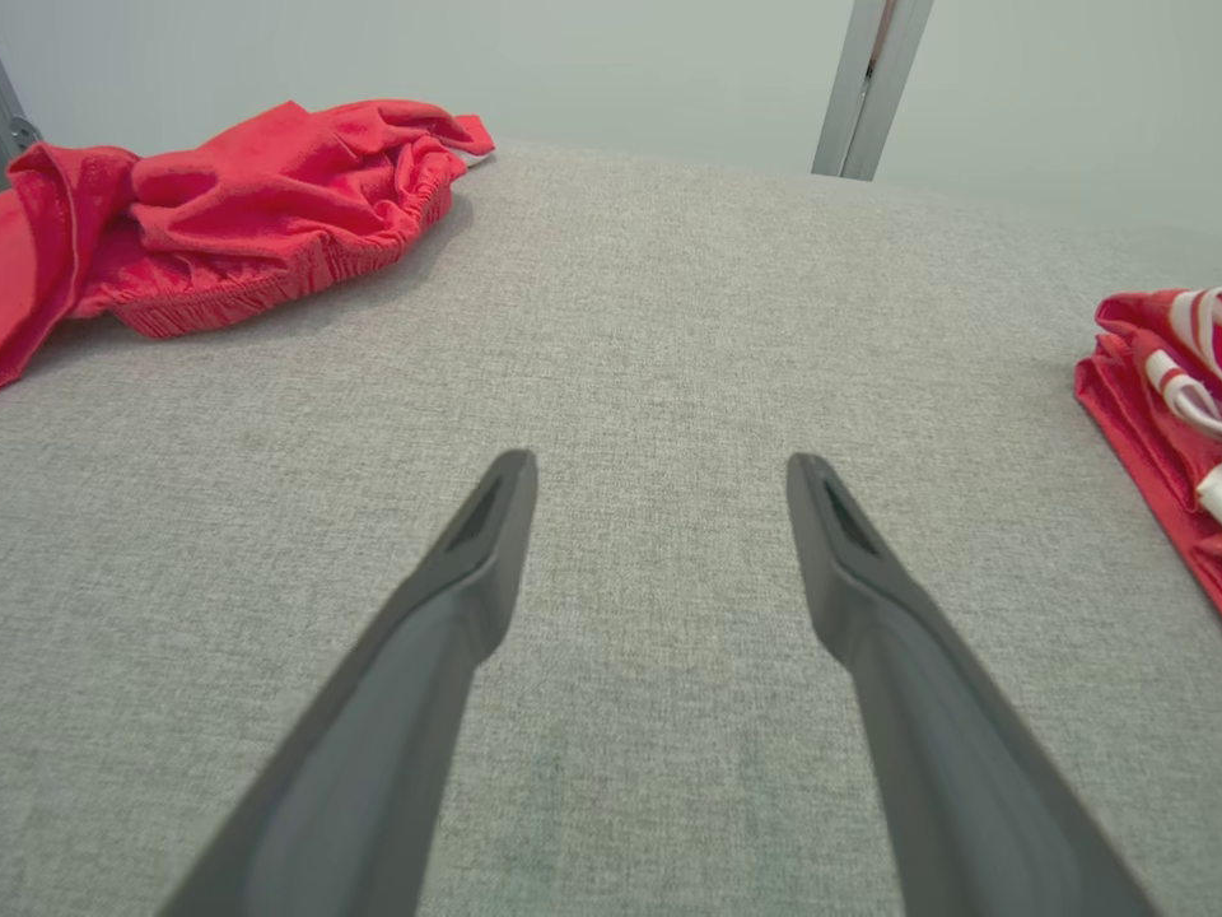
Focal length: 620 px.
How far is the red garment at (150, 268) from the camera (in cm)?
22.0
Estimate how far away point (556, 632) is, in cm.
16.8
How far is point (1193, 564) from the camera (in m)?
0.195
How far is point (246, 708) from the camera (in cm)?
14.9
